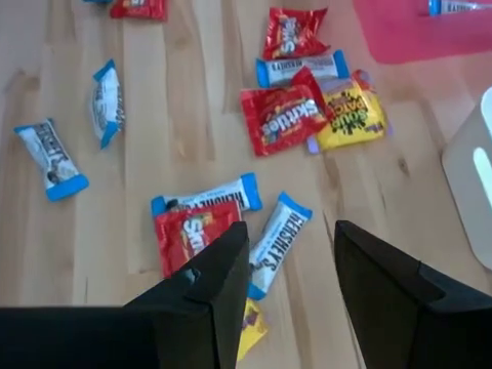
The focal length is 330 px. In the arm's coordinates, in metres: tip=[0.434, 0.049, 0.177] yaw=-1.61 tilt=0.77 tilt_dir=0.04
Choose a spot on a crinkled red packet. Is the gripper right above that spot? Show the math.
Crinkled red packet: at (288, 114)
Going straight down, the gripper lands at: (296, 291)
Offset right in the image ~ -0.003 m
Offset up in the image ~ 0.156 m
Image right, in the arm's axes = (cos(yaw), sin(yaw)) = (cos(-1.61), sin(-1.61)) = (-0.039, -0.999)
Image up, in the arm's axes = (-sin(yaw), cos(yaw)) = (0.999, -0.039)
Move = offset right * image right + offset up * image up = -0.003 * (-0.039, -0.999) + 0.156 * (0.999, -0.039) = (0.156, -0.003) m
New position = tip + move = (0.434, 0.049) + (0.156, -0.003) = (0.590, 0.046) m
Length of the move = sqrt(0.156**2 + (-0.003)**2) = 0.156 m
Lined up (within 0.02 m)? 0.156 >= 0.02, so no
